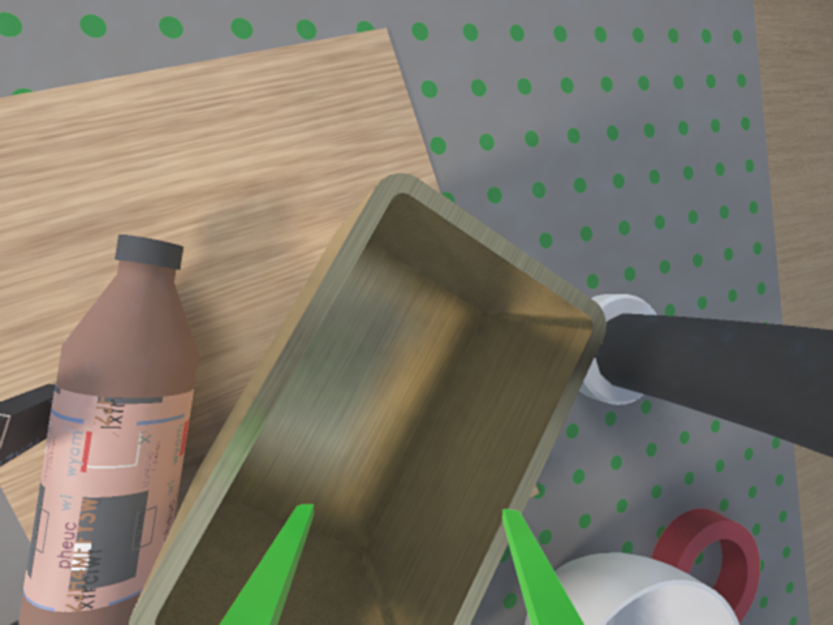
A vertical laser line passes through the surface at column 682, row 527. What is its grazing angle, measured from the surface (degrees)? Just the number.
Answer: 0
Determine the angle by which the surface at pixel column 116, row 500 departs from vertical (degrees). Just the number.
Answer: 73
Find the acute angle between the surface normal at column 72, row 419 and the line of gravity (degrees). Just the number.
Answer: 28
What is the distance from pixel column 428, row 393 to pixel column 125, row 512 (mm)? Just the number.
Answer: 182
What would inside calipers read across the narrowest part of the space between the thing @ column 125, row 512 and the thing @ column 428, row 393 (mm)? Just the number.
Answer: 4
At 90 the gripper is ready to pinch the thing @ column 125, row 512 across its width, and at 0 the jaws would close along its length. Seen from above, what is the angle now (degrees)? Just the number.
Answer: 83
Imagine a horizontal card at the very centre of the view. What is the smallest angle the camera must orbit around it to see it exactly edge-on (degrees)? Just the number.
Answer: 72
